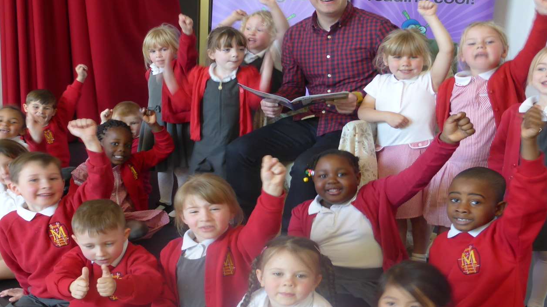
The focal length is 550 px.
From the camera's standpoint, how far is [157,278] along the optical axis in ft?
5.31

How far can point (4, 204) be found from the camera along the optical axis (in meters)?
2.03

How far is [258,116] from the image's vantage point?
2.69 m

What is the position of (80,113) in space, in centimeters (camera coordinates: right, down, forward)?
(-148, -31, 420)

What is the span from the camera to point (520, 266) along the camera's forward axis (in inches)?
59.8

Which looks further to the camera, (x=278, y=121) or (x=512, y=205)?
(x=278, y=121)

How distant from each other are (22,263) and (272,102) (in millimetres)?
1130

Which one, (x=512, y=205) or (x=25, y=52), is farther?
(x=25, y=52)

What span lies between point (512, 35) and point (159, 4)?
107 inches

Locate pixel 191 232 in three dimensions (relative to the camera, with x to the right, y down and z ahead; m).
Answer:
(-0.25, 0.24, 1.70)

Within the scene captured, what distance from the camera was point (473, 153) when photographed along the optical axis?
79.6 inches

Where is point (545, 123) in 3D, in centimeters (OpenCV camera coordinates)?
(89, -10, 187)

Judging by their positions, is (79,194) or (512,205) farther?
(79,194)

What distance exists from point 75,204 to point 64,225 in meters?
0.09

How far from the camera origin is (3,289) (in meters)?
1.99

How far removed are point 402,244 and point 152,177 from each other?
2.01 metres

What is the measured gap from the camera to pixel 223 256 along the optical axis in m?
1.59

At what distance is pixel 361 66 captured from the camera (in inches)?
91.5

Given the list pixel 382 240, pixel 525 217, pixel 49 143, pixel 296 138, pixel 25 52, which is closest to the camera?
pixel 525 217

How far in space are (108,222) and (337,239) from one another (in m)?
0.73

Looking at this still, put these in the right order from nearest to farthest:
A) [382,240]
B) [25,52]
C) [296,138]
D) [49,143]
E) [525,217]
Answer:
[525,217] → [382,240] → [296,138] → [49,143] → [25,52]

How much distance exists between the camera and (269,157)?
1.50 metres

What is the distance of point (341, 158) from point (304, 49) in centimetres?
80
